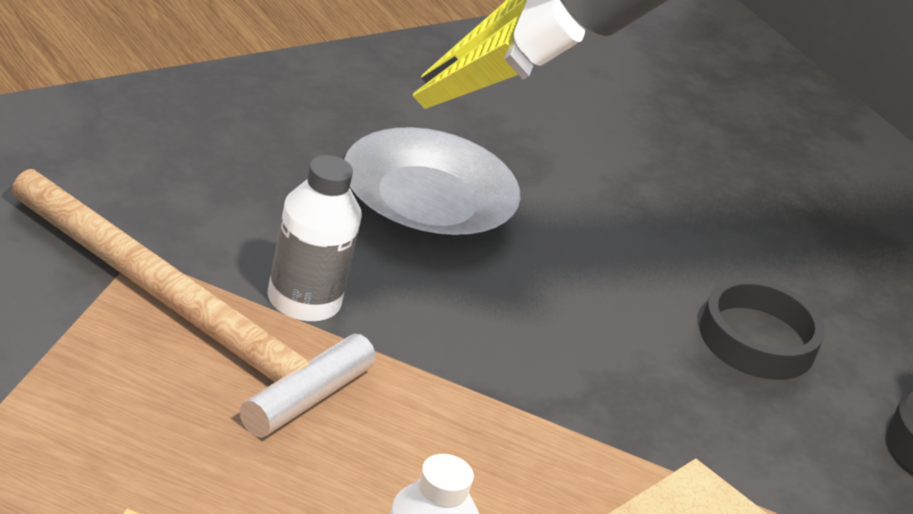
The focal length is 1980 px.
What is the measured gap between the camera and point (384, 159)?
1.582 metres

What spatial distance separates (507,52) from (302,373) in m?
0.275

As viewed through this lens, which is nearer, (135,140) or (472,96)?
(135,140)

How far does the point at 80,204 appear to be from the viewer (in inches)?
56.15

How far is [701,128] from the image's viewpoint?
174.1cm

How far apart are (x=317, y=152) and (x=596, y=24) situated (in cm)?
44.4

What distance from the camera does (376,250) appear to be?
1498mm

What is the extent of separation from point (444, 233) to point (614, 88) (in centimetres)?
33.1

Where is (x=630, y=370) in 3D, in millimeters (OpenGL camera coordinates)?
(127, -83, -1448)

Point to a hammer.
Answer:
(206,312)

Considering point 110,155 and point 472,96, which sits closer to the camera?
point 110,155

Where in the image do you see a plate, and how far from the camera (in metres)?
[432, 180], 1.581 metres

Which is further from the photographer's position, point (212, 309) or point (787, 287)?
point (787, 287)

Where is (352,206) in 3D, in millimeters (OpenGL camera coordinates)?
(-73, 35, -1379)

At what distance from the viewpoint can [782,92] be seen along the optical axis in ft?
5.976

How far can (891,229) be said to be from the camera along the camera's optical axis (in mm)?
1674

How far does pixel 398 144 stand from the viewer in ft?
5.232

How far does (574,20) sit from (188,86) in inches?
20.44

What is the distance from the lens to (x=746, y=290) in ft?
5.014
